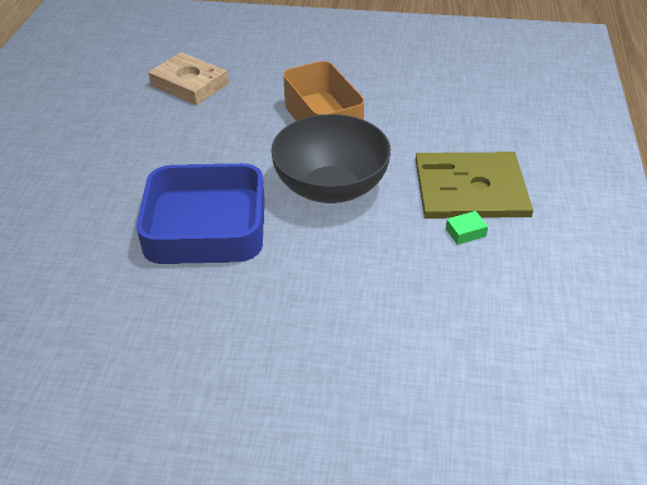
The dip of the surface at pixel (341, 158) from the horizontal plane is 37°.
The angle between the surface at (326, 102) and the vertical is 89°.
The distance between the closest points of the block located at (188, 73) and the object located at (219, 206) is 223 millimetres.
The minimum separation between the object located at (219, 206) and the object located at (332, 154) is 19 millimetres.
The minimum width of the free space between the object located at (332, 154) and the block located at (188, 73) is 231 millimetres.
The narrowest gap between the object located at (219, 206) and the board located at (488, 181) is 230 millimetres.
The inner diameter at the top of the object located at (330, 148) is 167 millimetres.
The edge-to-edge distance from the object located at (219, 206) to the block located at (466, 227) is 257 millimetres.
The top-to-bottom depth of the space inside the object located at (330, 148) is 65 millimetres.
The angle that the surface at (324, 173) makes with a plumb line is 89°.
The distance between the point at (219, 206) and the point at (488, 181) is 400 millimetres.
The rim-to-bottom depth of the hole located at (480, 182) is 10 millimetres.
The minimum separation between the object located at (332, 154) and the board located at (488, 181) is 58 millimetres.
